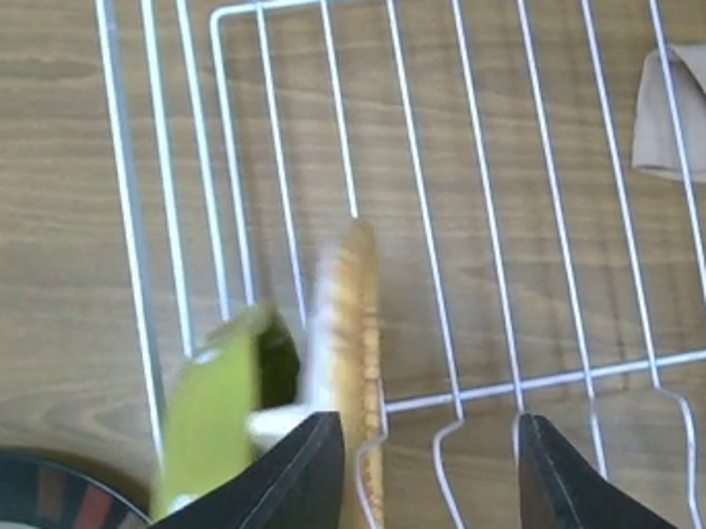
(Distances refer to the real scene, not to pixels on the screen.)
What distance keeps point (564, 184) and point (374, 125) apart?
0.094 metres

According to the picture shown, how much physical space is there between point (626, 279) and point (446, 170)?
0.099 m

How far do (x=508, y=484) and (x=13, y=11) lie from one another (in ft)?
1.063

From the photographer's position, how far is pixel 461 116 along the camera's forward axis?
0.388 m

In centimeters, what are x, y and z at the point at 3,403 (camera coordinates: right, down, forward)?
(-16.0, 6.5, 39.0)

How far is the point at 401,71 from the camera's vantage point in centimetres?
39.2

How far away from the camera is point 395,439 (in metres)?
0.368

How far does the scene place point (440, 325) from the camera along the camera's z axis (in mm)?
375

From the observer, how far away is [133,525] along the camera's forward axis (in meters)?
0.352

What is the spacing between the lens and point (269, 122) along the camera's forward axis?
1.300ft

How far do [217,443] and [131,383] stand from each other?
202mm

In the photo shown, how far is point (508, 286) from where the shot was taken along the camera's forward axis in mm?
375

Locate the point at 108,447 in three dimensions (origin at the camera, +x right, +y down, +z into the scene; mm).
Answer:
(-111, 84, 382)

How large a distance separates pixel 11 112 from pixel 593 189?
0.277m

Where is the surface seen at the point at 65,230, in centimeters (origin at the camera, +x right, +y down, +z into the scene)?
(-13.3, -1.5, 39.9)

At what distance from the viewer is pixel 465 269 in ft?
1.239

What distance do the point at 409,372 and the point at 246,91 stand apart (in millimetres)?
153

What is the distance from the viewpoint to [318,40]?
0.399m
